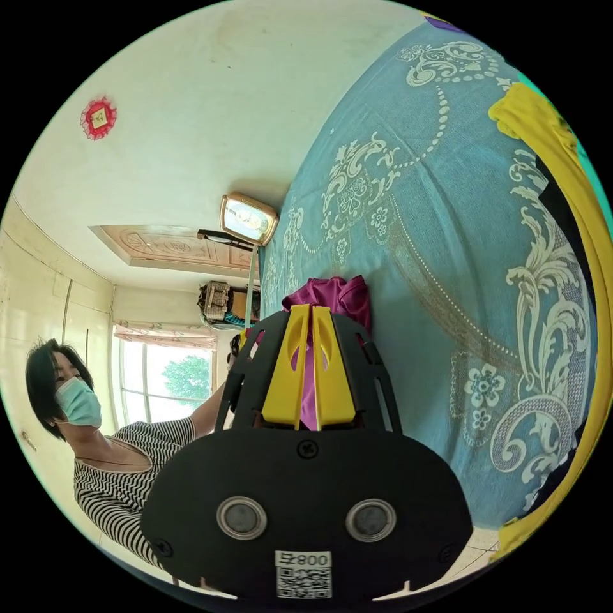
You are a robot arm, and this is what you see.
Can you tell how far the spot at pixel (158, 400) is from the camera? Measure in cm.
I'd say 263.7 cm.
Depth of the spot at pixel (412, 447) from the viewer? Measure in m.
Around 0.042 m.
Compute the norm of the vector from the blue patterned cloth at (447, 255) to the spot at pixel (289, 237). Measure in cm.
Best guess: 70.8 cm.
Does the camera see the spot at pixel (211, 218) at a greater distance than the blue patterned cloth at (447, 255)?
Yes
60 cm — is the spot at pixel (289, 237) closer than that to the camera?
No
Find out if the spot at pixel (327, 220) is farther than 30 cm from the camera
Yes
